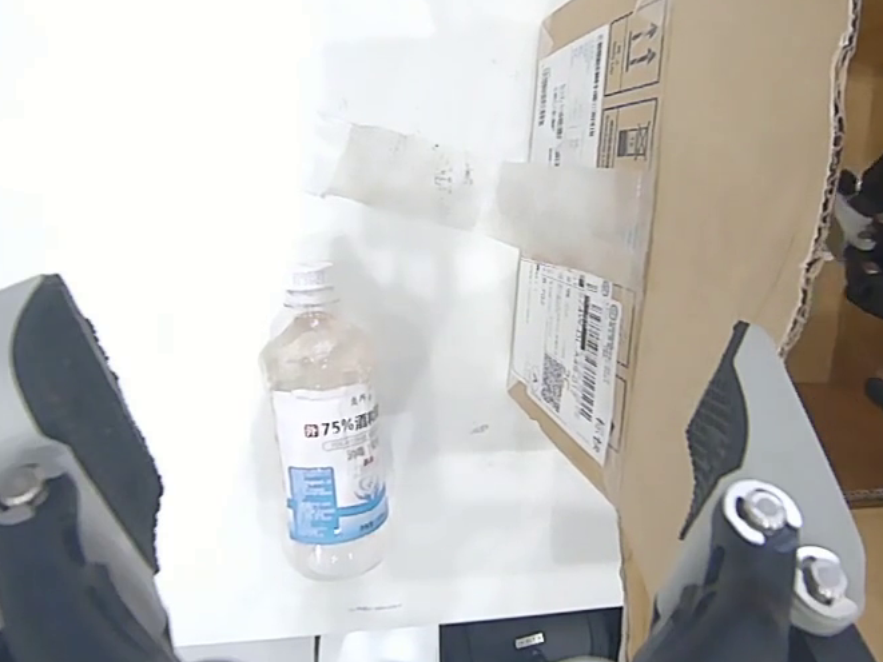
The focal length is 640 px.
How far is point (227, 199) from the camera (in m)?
0.376
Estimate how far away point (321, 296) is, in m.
0.362
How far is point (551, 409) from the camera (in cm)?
34.8
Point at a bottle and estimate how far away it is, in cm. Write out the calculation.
Location: (319, 358)
Edge pixels: (303, 265), (348, 577)
Size in pixels = √((348 − 303)² + (577 − 265)²) = 315 px
Real size ≈ 18.2 cm
Depth = focal length × real size / size in pixels = 640 × 18.2 / 315 = 37.0 cm
